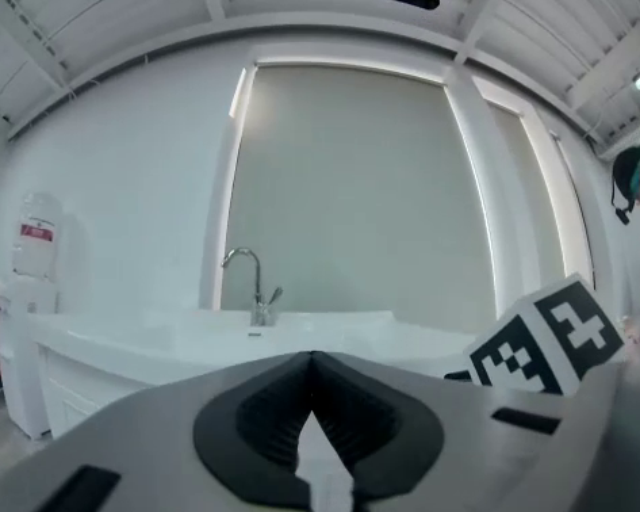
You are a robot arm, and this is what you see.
Prompt: Is the spot at x=158, y=278 located more distant from the camera compared to the spot at x=444, y=198?
Response: Nope.

Prompt: Can you tell how far the faucet near x=260, y=313 is from the camera?
Response: 699 millimeters.

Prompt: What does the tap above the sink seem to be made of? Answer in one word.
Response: Metal

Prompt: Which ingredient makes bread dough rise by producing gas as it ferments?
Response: Yeast

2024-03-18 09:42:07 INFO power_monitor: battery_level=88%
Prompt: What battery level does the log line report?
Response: 88%

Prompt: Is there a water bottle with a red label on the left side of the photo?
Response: Yes, there is.

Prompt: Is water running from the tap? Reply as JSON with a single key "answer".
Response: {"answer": "no"}

